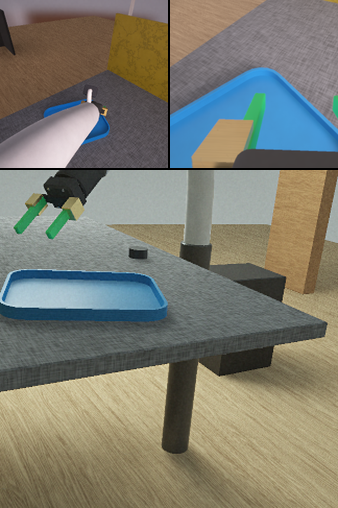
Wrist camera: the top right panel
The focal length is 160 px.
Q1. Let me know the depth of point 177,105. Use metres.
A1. That's 0.308 m.

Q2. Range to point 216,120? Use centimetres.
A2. Maybe 27.5 cm.

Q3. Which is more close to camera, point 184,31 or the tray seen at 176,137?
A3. It looks like the tray seen at 176,137 is nearer.

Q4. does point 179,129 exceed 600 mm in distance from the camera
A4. Nope

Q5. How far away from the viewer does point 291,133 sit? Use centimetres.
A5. 24.1 cm or so.

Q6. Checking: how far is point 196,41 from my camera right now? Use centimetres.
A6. The depth is 151.7 cm.

